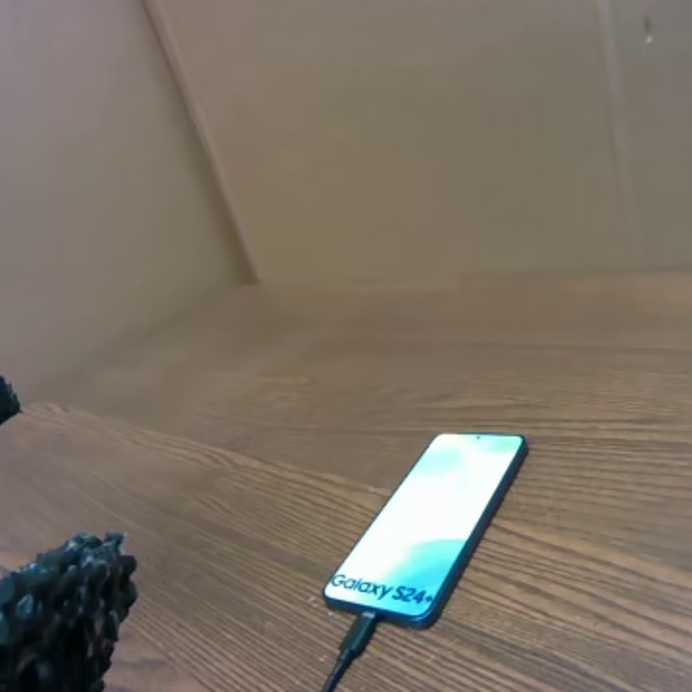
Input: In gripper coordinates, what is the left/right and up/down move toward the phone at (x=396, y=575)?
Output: Left by 24 millimetres, down by 195 millimetres.
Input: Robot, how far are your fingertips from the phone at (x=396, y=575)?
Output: 277 millimetres.
